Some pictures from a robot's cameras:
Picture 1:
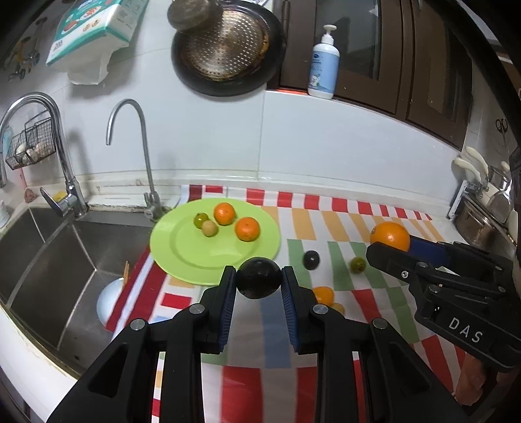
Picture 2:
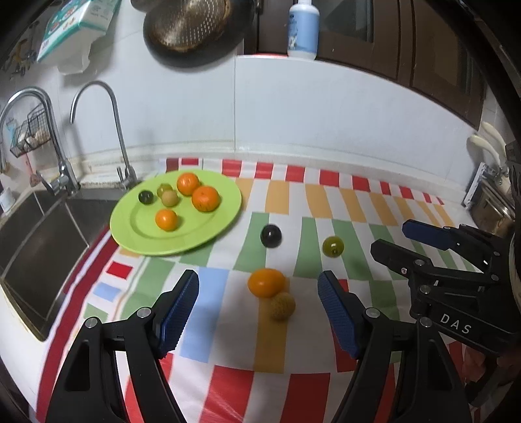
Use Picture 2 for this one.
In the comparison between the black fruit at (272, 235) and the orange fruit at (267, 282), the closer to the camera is the orange fruit.
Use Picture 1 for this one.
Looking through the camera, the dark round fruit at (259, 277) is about 108 mm away.
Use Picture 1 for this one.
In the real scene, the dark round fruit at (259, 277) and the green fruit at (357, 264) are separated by 240 mm, point to point.
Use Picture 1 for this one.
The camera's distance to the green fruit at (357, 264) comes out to 286 mm.
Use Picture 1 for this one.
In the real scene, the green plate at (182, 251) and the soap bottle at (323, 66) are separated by 452 mm, point to point.
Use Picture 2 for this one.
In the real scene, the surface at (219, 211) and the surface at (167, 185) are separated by 111 mm, point to point.
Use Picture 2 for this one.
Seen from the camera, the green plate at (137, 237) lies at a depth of 241 mm.
